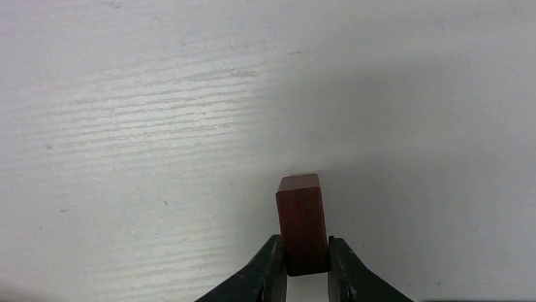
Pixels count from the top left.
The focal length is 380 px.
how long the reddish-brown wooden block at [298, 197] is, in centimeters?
3.6
